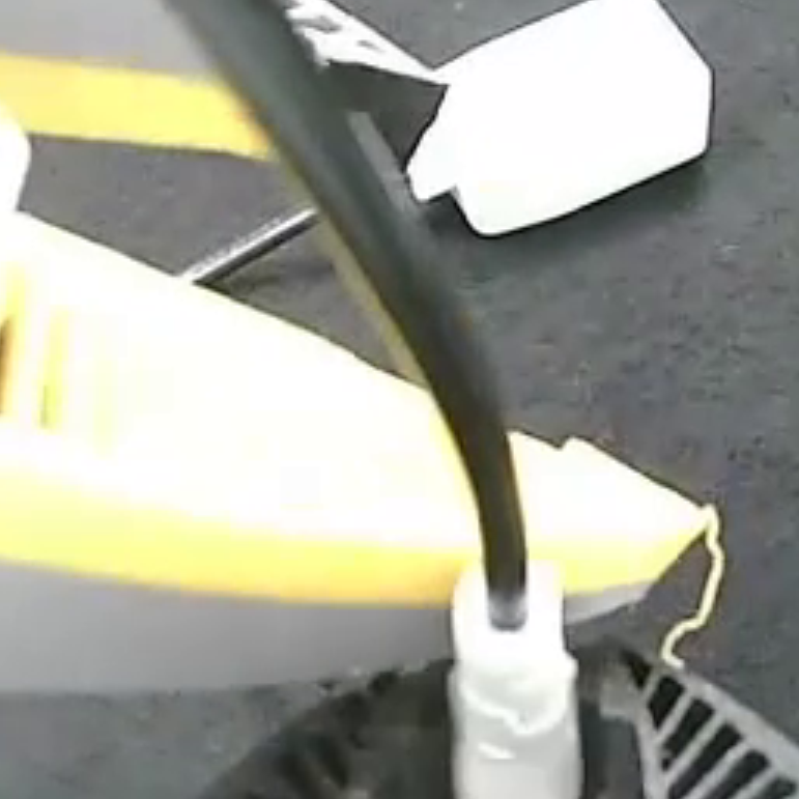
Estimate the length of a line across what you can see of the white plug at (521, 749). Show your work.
Real span: about 1.0 cm
Opposite edges: (452, 749), (579, 749)
Span in the image = 579 - 452 = 127 px
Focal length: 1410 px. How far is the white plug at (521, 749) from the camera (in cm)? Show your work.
Distance = focal length * real span / span in the image = 1410 * 1.0 / 127 = 11.1 cm
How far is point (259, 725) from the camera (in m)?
0.217
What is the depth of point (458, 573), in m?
0.097
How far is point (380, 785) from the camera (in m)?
0.104
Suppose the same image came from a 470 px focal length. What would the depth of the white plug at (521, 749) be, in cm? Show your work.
Distance = focal length * real span / span in the image = 470 * 1.0 / 127 = 3.7 cm
